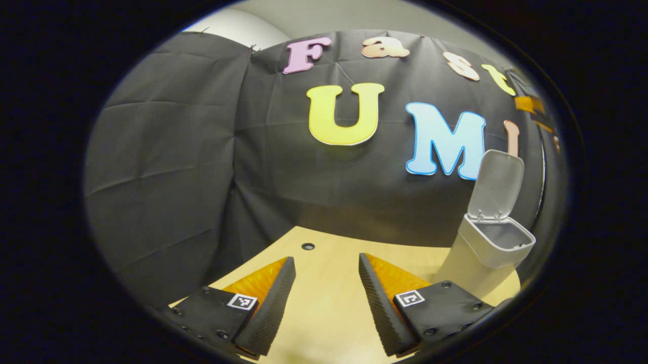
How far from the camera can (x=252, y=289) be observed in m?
0.080

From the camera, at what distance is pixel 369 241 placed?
2.265 ft

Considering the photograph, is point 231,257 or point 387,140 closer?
point 387,140

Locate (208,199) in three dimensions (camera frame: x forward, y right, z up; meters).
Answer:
(0.721, -0.624, -0.086)

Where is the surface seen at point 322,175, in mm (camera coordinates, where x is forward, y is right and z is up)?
(689, -3, 50)

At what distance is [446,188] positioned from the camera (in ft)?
1.651

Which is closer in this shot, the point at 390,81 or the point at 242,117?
the point at 390,81

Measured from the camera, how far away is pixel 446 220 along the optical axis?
530 mm

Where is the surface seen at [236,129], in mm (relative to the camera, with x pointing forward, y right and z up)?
(811, -516, 381)

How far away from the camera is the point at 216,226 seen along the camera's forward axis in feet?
2.514

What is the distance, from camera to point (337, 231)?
29.13 inches

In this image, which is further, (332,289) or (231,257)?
(231,257)

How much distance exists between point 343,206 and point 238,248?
777 mm

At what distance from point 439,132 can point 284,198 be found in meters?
0.764

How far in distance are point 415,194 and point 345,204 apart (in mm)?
298

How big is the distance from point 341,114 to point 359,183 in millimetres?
345

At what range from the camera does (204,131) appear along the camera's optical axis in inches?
25.58

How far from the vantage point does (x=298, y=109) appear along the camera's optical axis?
67.9 centimetres

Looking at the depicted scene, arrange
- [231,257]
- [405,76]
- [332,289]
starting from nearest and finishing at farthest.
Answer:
[332,289] < [405,76] < [231,257]

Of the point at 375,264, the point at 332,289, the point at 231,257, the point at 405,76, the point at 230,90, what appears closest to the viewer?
the point at 375,264

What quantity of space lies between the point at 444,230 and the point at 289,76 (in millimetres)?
1158

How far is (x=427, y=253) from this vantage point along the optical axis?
0.551m

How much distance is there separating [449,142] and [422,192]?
0.840 feet
